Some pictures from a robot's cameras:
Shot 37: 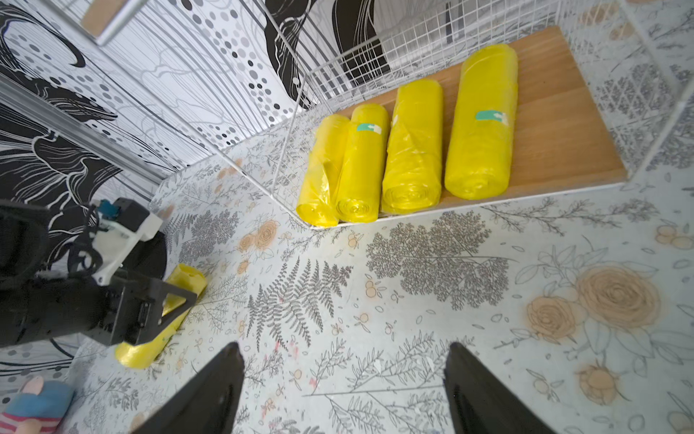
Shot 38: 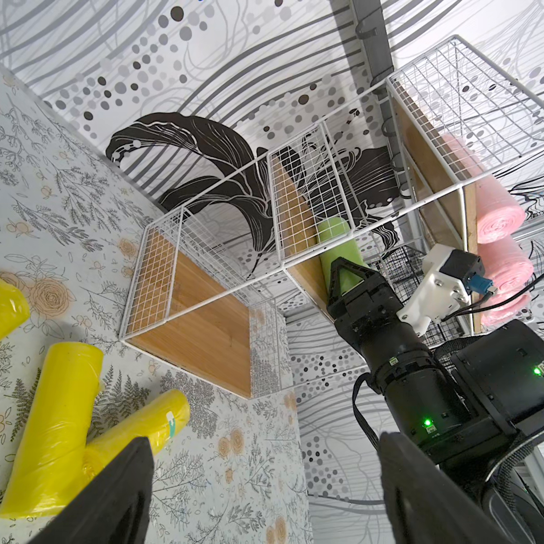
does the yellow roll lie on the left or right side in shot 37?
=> Right
